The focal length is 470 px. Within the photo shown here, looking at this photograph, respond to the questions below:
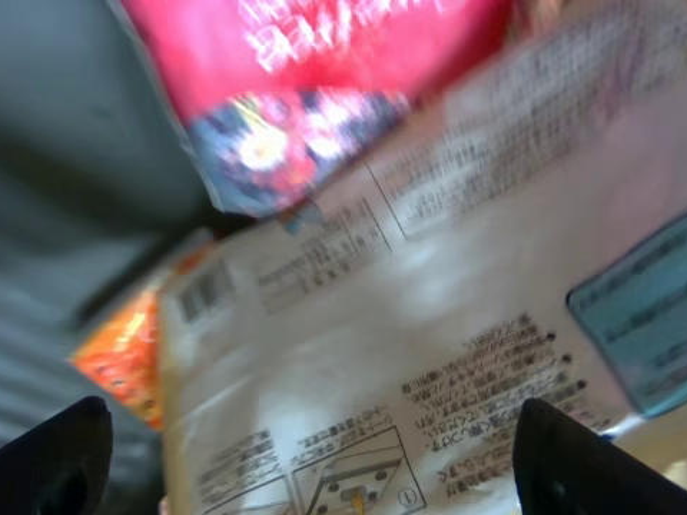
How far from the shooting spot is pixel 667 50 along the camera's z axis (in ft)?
0.442

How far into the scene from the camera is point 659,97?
0.135m

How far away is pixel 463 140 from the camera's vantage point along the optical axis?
5.74 inches

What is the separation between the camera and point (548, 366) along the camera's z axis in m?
0.126

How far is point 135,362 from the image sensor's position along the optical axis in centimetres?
18.0

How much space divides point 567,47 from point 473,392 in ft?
0.340

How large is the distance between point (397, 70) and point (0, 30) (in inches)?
5.28

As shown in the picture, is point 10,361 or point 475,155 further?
point 10,361

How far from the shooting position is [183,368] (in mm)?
155

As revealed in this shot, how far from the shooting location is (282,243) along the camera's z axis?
0.157 meters

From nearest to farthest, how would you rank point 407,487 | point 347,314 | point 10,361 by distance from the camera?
point 407,487
point 347,314
point 10,361

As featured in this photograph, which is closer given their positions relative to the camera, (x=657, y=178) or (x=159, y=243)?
(x=657, y=178)

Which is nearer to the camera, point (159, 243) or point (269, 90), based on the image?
point (269, 90)

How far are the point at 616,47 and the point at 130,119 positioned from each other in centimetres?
16.3

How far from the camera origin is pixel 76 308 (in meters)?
0.186

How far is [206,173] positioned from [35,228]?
79 mm

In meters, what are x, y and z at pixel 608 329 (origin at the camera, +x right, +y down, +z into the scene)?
(0.069, 0.019, 0.126)

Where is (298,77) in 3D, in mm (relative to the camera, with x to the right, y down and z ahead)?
(-14, -54, 140)

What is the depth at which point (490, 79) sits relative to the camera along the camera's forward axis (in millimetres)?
148

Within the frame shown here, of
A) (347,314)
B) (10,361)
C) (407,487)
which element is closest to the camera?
(407,487)

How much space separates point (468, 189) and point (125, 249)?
0.448 ft

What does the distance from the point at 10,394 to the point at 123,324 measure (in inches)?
2.60

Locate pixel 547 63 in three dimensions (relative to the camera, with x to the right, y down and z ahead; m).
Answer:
(0.060, -0.058, 0.142)
